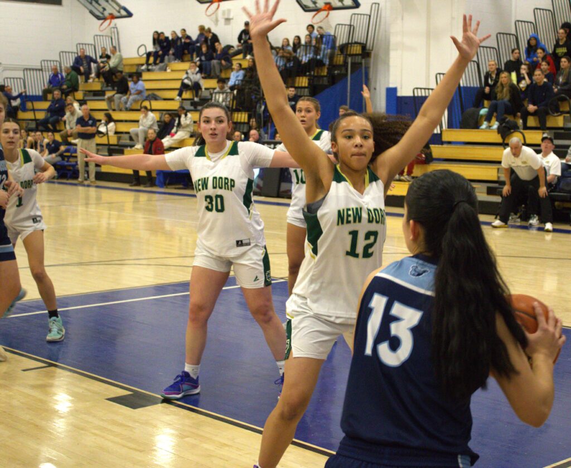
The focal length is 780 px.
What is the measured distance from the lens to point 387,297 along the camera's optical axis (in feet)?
6.25

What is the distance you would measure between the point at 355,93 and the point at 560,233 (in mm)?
9753

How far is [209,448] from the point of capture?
390 centimetres

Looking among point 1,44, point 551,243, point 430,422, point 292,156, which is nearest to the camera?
point 430,422

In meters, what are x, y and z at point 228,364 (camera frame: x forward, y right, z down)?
(5.41, -0.39, 0.91)

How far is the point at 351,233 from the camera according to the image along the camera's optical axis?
328cm

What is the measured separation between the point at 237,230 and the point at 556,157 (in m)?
9.74

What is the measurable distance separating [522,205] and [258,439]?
35.0 feet

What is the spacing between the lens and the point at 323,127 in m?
21.0

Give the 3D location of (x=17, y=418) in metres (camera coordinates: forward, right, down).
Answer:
(4.34, -1.50, 1.03)

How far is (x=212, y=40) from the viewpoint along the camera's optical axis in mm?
23750

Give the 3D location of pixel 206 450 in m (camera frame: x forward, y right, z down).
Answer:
(3.87, -0.40, 1.08)

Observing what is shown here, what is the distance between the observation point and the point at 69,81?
2641 cm

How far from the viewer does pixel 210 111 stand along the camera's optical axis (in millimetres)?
4781

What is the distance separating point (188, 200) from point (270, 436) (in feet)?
46.1

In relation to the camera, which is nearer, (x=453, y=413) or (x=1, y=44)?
(x=453, y=413)

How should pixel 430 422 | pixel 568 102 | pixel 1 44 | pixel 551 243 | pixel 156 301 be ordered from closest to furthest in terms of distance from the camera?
pixel 430 422 → pixel 156 301 → pixel 551 243 → pixel 568 102 → pixel 1 44

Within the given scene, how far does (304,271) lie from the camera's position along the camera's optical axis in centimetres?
338

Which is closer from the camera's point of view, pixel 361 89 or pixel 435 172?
pixel 435 172

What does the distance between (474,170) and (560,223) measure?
2614 mm

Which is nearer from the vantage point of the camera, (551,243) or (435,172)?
(435,172)

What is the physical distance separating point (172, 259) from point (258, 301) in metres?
5.10

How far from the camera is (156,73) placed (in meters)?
25.2
